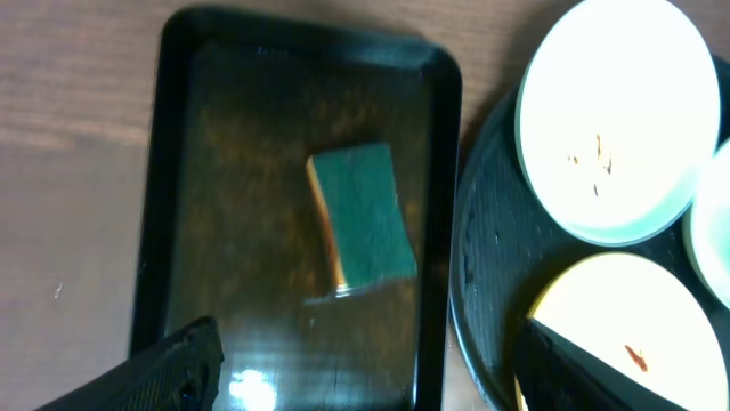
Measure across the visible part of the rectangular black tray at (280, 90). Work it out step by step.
Actual size: about 19.6 cm
Edges: (145, 201), (449, 230)
Apparent size = sqrt((449 - 145)^2 + (230 - 201)^2) = 305 px
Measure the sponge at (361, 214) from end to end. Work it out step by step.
Actual size: about 8.9 cm
Edges: (345, 148), (378, 282)
Apparent size = sqrt((378 - 345)^2 + (282 - 148)^2) = 138 px
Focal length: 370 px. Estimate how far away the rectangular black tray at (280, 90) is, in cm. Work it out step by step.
Distance = focal length * actual size / apparent size = 370 * 19.6 / 305 = 23.8 cm
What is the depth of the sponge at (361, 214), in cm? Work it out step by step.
Distance = focal length * actual size / apparent size = 370 * 8.9 / 138 = 23.9 cm
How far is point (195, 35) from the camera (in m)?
0.24
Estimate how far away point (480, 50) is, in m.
0.29
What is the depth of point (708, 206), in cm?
31.6
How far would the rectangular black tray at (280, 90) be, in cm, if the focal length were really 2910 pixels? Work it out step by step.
Distance = focal length * actual size / apparent size = 2910 * 19.6 / 305 = 187.0 cm
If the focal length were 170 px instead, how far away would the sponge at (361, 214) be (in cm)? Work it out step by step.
Distance = focal length * actual size / apparent size = 170 * 8.9 / 138 = 11.0 cm
